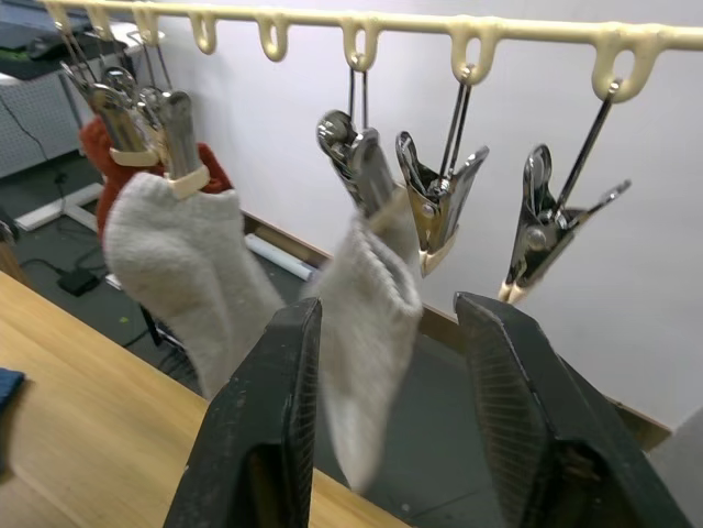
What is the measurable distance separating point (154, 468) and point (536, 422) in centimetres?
28.5

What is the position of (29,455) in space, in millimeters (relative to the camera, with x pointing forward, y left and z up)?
(277, 211, -127)

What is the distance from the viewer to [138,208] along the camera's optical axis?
235 mm

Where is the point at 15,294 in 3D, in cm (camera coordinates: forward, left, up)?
(38.0, 30.1, -2.9)

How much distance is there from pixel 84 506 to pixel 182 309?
5.14 inches

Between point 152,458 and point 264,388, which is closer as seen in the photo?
point 264,388

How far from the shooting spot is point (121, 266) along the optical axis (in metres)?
0.237

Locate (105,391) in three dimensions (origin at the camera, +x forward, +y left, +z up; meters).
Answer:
(0.314, 0.182, -0.095)

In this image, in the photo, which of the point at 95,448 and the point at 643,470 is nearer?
the point at 643,470

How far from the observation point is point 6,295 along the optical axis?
0.378m

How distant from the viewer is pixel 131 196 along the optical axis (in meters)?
0.232

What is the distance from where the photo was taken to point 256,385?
0.068 m

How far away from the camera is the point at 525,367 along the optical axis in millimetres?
69

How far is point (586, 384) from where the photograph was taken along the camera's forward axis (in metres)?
0.067

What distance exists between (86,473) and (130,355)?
0.292 feet

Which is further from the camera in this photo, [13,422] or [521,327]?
[13,422]

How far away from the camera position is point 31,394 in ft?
1.017

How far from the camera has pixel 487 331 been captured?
3.26 inches

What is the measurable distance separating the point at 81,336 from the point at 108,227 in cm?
16.7

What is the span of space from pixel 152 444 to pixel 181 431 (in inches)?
0.78

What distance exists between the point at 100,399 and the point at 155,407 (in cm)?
4.2
